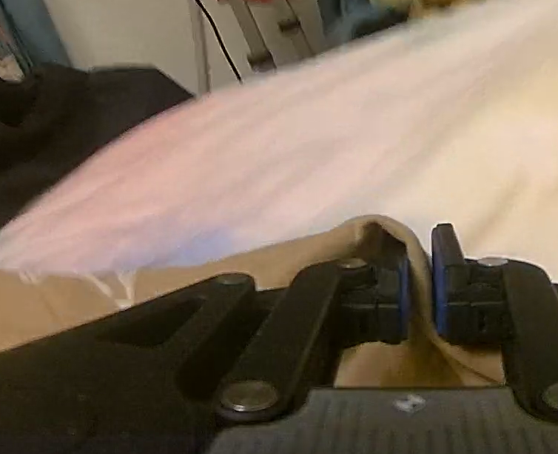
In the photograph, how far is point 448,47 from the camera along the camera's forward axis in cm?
43.1

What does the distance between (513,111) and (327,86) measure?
0.216m

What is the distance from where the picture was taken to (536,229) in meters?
0.243

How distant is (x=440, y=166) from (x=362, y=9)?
1.023m

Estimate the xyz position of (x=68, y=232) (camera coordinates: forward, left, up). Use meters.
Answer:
(0.484, 0.196, -0.013)

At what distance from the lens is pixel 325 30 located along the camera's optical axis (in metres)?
1.268

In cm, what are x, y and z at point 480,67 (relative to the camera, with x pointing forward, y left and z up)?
(36.8, -14.6, 11.5)

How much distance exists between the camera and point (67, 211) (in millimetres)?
519

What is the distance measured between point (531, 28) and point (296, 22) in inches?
34.37

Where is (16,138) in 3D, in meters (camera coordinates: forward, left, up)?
(0.527, 0.280, 0.075)

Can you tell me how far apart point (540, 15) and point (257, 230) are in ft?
0.944

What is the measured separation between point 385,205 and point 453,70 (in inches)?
6.26

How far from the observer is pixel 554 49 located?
32.6cm

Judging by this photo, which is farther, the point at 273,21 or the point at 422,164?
the point at 273,21

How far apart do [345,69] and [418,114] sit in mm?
151

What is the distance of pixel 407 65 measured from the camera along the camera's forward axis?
0.440 metres

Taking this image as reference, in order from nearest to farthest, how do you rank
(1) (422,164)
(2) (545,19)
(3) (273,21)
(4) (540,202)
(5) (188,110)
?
(4) (540,202) < (1) (422,164) < (2) (545,19) < (5) (188,110) < (3) (273,21)

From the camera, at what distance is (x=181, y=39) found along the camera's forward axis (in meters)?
1.635

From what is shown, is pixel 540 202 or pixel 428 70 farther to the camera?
pixel 428 70

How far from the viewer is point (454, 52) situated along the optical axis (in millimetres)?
419

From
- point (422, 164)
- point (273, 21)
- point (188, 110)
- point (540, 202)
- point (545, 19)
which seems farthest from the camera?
point (273, 21)

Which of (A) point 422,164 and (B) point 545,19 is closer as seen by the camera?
(A) point 422,164

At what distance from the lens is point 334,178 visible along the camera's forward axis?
355 millimetres
